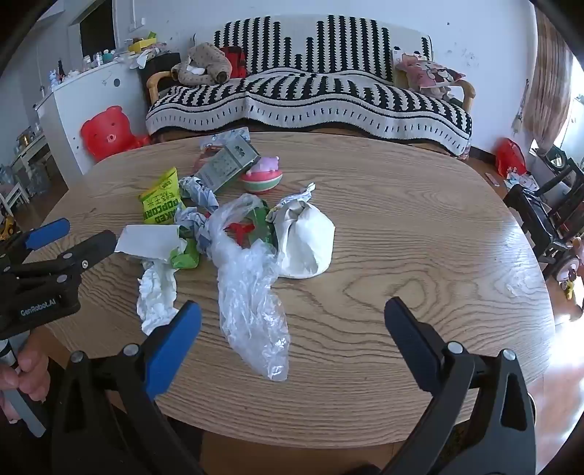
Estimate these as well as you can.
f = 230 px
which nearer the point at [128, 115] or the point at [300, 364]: The point at [300, 364]
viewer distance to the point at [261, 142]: 45.1 cm
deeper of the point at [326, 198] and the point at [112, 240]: The point at [326, 198]
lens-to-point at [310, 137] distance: 46.4 cm
